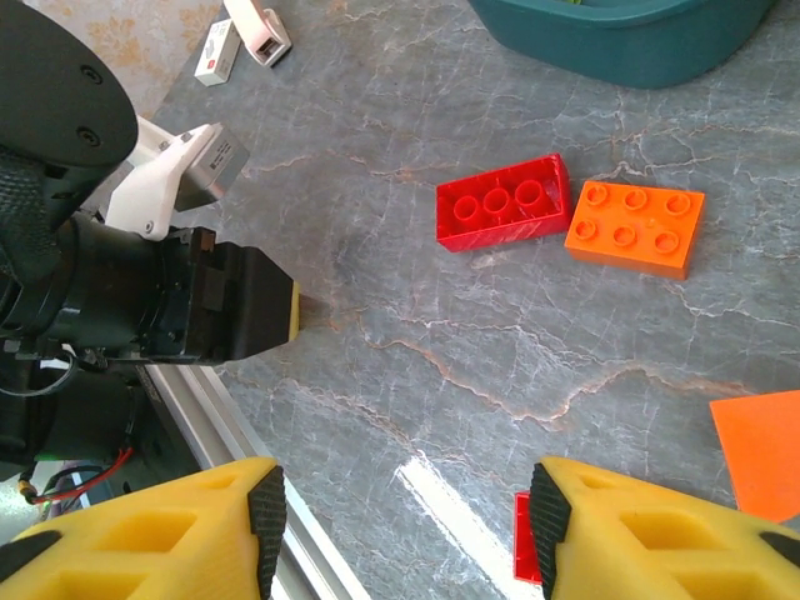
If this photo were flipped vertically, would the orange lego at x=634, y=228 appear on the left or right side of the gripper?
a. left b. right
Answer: b
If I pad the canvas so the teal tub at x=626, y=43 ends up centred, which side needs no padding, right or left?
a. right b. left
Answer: b
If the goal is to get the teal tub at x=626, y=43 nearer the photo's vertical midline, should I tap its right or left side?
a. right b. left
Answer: a
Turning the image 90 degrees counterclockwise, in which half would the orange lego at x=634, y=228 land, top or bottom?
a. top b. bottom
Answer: a
